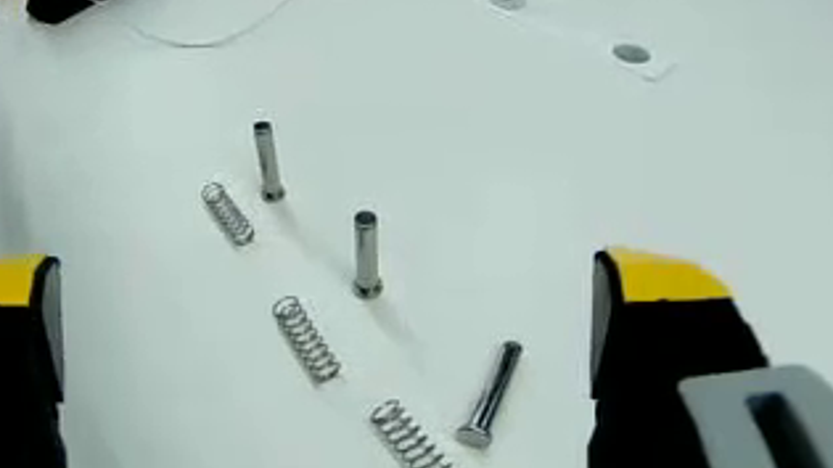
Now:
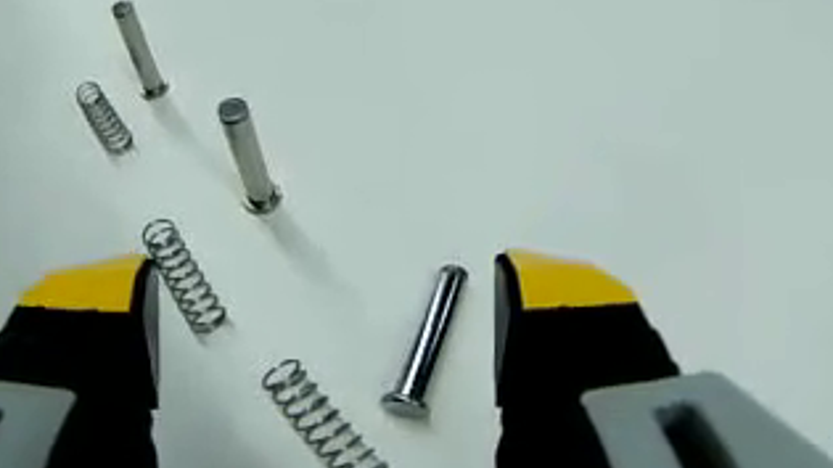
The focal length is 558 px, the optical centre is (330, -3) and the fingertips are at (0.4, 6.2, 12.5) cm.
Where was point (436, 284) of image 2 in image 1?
[498, 354]
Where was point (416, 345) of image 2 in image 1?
[483, 394]
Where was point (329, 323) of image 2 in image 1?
[419, 378]
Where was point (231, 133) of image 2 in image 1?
[360, 237]
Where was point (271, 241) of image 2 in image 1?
[371, 318]
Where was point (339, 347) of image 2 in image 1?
[427, 394]
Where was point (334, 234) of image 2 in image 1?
[425, 315]
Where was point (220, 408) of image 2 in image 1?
[333, 435]
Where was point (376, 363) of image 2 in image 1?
[454, 405]
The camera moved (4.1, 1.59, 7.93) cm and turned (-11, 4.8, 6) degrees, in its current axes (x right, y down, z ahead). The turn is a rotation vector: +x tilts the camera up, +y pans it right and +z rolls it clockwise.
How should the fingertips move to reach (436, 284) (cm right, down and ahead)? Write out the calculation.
Same point in image 1: (498, 354)
Lens distortion: too large to triangulate
Estimated depth ≈ 18.7 cm
Right of the camera ≈ 4.0 cm
Down from the camera ≈ 10.8 cm
Offset = (right, down, depth) − fingertips = (4.0, 10.8, 18.7) − (0.4, 6.2, 12.5) = (3.6, 4.6, 6.2) cm
Between the fingers? no
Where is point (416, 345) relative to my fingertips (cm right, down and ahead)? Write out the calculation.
Same point in image 1: (483, 394)
Lens distortion: too large to triangulate
Estimated depth ≈ 15.8 cm
Right of the camera ≈ 2.9 cm
Down from the camera ≈ 11.6 cm
Offset = (right, down, depth) − fingertips = (2.9, 11.6, 15.8) − (0.4, 6.2, 12.5) = (2.5, 5.4, 3.3) cm
Between the fingers? no
